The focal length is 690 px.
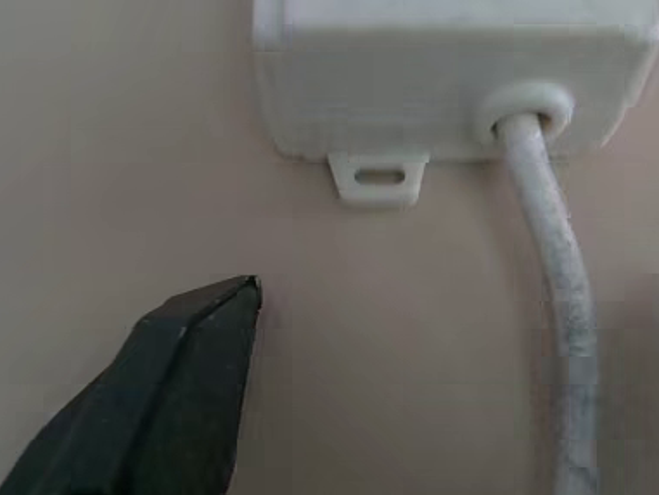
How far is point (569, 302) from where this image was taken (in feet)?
0.320

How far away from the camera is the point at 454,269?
10.8 centimetres

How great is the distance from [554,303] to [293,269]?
41 mm

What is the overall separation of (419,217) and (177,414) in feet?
0.185

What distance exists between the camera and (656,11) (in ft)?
0.296

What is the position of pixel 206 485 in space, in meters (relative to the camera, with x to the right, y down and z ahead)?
(-0.014, 0.027, 0.079)

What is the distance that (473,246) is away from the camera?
0.109m

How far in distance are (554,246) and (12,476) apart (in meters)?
0.074

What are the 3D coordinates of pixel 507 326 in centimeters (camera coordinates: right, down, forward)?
(2.7, 1.2, 10.2)

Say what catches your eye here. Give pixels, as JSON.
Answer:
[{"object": "thin white cord", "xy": [569, 350]}]

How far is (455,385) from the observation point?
99 millimetres

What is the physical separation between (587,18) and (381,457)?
6.7 centimetres

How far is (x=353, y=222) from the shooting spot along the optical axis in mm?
114

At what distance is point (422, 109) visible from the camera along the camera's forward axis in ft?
0.336

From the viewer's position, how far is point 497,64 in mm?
95
